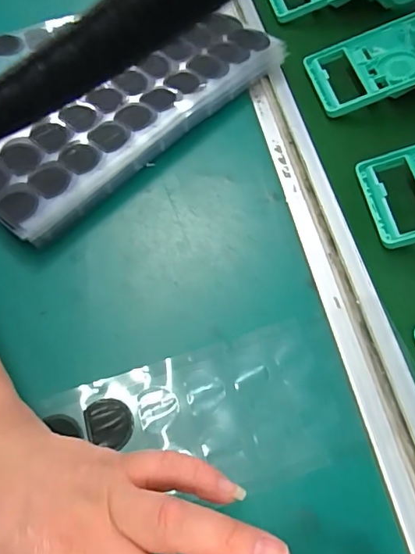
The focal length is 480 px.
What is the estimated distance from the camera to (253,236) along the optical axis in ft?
1.135

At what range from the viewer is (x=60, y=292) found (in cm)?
32.7

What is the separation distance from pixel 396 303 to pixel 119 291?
0.623ft

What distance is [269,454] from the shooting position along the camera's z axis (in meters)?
0.266

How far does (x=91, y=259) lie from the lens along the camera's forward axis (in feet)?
1.111

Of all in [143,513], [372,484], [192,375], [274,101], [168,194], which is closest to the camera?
[143,513]

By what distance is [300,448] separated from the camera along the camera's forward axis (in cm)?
26.7

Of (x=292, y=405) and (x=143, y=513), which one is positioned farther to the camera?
(x=292, y=405)

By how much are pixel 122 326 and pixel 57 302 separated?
0.160 ft

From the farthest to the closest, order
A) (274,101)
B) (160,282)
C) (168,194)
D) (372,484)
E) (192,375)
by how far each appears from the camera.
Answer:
(274,101)
(168,194)
(160,282)
(192,375)
(372,484)

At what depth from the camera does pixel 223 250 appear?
1.119ft

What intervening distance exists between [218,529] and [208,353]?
0.410 ft

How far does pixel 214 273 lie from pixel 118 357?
84 mm

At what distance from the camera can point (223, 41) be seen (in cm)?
43.3

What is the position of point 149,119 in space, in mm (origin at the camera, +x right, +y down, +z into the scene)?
(-46, -126, 379)

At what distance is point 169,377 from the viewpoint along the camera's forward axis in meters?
0.294

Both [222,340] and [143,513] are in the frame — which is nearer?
[143,513]

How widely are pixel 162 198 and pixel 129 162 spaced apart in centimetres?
3.7

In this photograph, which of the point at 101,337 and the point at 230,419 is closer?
the point at 230,419

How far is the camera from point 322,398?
28.0cm

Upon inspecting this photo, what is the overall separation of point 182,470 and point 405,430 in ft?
0.441

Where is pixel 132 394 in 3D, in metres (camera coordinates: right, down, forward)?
(-0.044, 0.068, 0.290)

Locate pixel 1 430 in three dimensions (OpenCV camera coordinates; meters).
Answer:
(-0.092, 0.068, 0.227)
